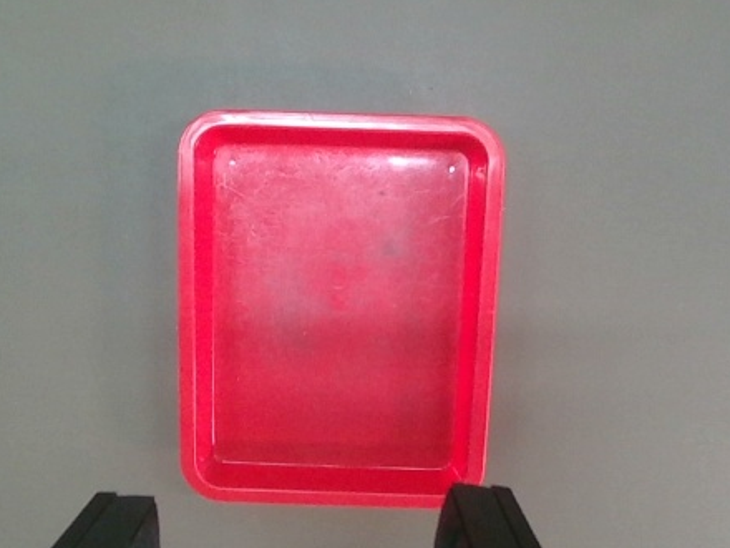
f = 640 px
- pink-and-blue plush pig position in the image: Can't see any pink-and-blue plush pig.
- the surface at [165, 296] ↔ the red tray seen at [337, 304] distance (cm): 15.2
